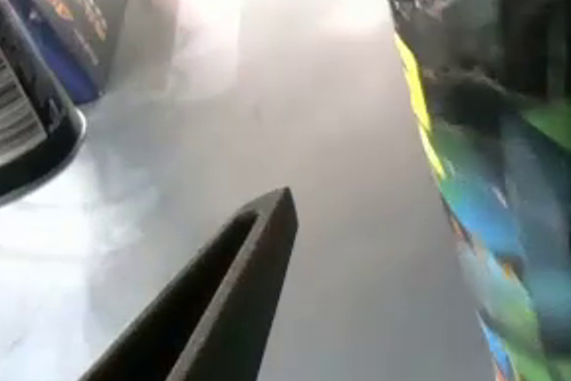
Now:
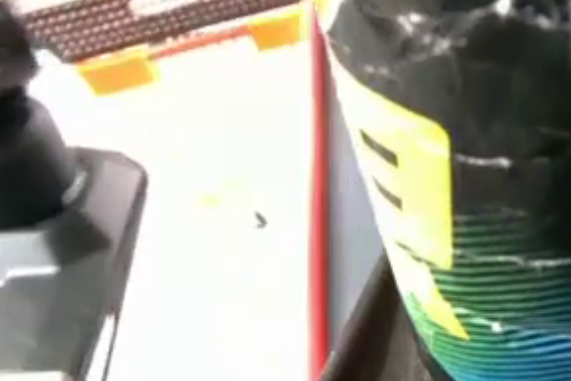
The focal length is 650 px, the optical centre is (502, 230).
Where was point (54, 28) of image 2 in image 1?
out of view
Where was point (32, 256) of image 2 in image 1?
out of view
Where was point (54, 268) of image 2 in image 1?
out of view
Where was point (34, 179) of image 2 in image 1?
out of view
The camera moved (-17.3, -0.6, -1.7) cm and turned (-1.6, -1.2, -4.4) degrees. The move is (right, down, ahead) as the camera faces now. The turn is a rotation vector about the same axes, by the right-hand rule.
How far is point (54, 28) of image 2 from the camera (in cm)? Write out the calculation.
Match in image 1: out of view, so can't triangulate
Estimated depth ≈ 64.5 cm
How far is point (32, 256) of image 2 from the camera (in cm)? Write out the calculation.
Match in image 1: out of view, so can't triangulate
Estimated depth ≈ 42.9 cm
